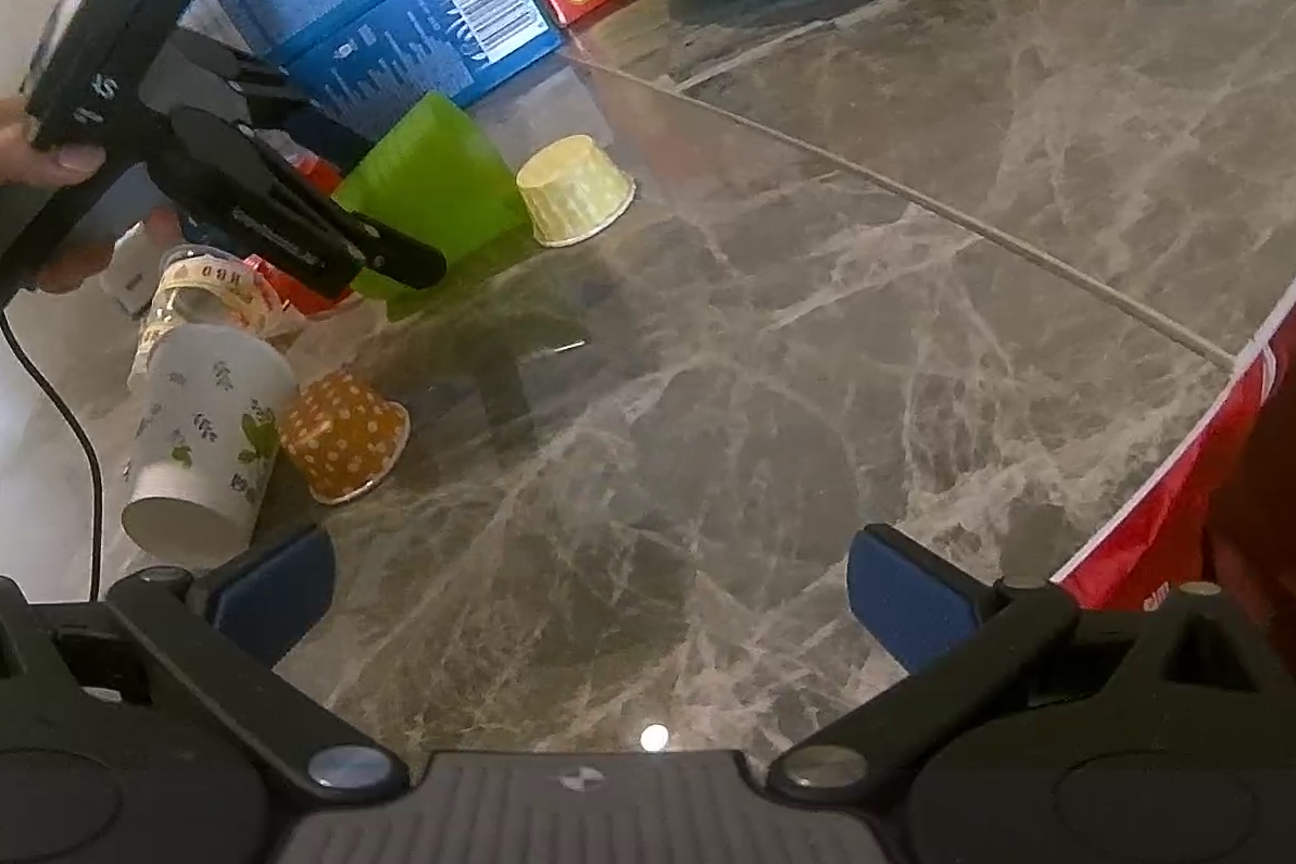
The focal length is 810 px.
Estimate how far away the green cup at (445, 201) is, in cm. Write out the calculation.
Actual span ≈ 6.9 cm
Edge pixels: (382, 138), (490, 247)
Apparent span = √((490 - 382)² + (247 - 138)²) = 153 px
Depth = focal length · actual span / apparent span = 810 · 6.9 / 153 = 36.5 cm
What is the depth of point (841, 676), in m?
0.15
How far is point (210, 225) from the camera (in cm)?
25.2
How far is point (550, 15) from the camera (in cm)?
55.4
